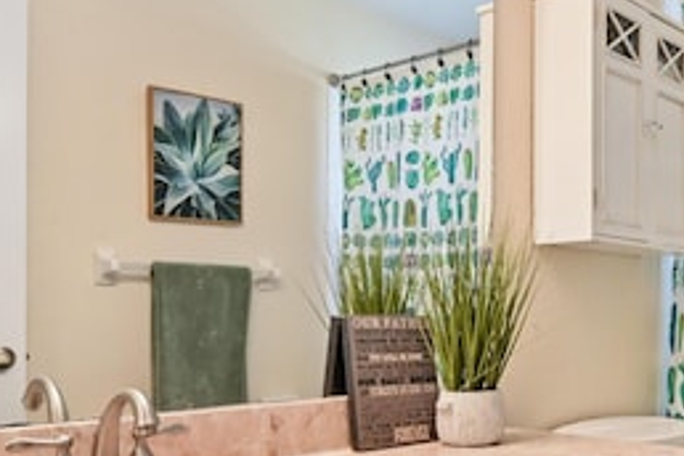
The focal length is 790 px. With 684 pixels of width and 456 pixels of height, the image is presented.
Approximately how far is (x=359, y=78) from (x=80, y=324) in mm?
689

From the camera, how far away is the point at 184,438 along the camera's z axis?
1357mm

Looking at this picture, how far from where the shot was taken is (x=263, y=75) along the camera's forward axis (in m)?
1.50

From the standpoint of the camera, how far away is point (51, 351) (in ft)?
4.16

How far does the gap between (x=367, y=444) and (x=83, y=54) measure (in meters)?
0.80

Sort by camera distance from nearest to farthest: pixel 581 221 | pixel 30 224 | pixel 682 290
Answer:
pixel 30 224 → pixel 581 221 → pixel 682 290

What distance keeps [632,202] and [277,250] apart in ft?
3.01

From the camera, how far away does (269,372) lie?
148 cm

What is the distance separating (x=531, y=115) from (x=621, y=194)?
29 centimetres

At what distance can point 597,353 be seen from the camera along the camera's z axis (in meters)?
2.04

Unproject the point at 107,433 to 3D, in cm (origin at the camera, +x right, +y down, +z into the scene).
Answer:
(-32, 30, 122)

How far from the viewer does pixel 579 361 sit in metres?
1.99

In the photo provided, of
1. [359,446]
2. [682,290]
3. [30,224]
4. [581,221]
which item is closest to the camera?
[30,224]

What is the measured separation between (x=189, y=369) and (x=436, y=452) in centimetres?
47

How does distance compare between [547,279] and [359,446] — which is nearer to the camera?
[359,446]

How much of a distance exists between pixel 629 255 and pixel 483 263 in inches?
27.5

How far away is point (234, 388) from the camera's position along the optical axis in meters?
1.43

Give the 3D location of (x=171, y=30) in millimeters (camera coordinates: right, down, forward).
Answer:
(-254, -310, 1409)

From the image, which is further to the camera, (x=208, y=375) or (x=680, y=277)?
(x=680, y=277)

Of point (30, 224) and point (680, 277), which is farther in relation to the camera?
point (680, 277)

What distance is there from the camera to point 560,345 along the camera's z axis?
194cm

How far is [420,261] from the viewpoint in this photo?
1.68m

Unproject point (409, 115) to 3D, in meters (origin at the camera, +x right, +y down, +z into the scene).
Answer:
(0.15, -0.23, 1.70)
